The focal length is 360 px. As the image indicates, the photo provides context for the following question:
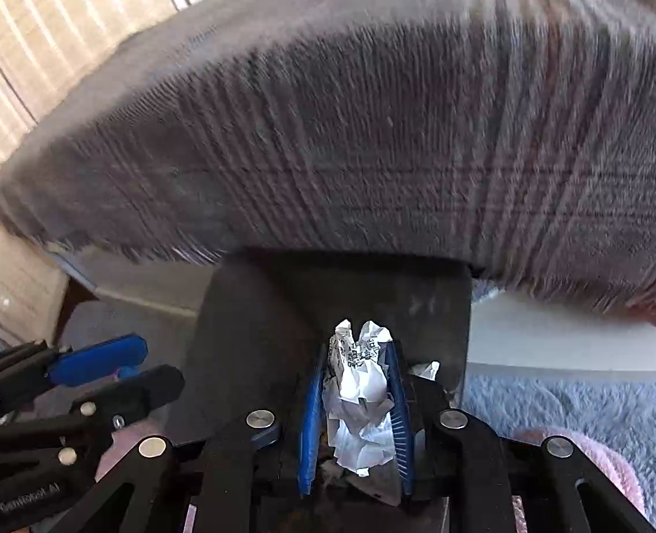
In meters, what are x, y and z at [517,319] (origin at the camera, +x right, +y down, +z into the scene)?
(0.205, 0.058, 0.343)

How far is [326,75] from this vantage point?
11.2cm

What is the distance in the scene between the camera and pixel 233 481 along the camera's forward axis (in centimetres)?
6.0

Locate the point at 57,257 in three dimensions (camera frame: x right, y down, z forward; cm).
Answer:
(-56.3, -1.8, 57.8)

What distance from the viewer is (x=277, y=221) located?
208mm

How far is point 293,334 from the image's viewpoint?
22.7 cm

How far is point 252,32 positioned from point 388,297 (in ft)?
0.554

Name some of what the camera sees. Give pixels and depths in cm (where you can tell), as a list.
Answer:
- bin [294,320]: 23.2 cm
- pale wall [6,60]

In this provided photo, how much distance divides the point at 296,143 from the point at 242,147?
0.029 metres

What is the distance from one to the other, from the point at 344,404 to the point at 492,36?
0.124 meters

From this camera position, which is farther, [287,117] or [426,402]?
[287,117]

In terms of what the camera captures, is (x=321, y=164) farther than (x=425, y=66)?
Yes

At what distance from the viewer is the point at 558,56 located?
7.8cm

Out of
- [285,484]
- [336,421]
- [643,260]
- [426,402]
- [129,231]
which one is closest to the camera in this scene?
[285,484]

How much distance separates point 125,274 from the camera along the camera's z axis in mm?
577

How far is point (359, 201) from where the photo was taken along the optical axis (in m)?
0.168

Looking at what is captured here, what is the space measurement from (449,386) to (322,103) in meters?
0.152

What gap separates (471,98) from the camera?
0.102m
